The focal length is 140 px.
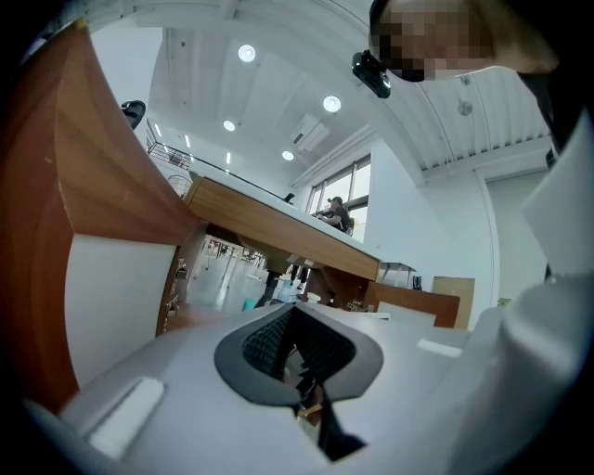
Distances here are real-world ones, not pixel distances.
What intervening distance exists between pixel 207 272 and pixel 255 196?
5.297 ft

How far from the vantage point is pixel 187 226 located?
17.3cm

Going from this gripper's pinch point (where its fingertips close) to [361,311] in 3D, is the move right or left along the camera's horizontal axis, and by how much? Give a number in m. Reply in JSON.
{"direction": "right", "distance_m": 0.216}

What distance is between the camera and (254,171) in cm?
664.9

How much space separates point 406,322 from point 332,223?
1800mm

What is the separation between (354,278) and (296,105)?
5720mm

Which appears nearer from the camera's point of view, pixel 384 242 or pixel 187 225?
pixel 187 225

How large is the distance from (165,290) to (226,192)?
0.193 metres

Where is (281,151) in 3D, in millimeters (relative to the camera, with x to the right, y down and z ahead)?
(-464, -3844, 5970)

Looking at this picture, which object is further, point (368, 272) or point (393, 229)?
point (393, 229)

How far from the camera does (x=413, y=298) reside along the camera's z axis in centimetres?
28.6

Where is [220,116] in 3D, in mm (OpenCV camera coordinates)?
(-3148, -5220, 4709)

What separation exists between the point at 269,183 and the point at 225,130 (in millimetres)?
3345

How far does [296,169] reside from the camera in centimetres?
674.2

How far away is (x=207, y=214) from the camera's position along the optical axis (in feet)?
0.725

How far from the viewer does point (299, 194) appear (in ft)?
23.015

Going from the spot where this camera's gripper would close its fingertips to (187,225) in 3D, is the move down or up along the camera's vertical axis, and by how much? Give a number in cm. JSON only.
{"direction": "up", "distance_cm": 6.5}

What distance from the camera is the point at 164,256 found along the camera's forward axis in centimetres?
13.9

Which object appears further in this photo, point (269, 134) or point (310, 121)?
point (269, 134)

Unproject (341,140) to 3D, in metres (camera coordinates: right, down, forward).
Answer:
(1.873, -3.558, 4.582)

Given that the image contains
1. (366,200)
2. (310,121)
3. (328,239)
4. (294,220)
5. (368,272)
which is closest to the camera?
(294,220)

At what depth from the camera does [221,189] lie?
0.235 meters

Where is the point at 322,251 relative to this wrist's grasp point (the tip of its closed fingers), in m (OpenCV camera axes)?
(0.066, -0.011, 0.218)

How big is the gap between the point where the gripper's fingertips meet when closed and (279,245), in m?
0.175

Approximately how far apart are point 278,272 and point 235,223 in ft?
0.829

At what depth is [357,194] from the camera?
393.1 centimetres

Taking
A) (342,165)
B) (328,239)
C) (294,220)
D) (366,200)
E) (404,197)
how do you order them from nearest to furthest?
1. (294,220)
2. (328,239)
3. (404,197)
4. (366,200)
5. (342,165)
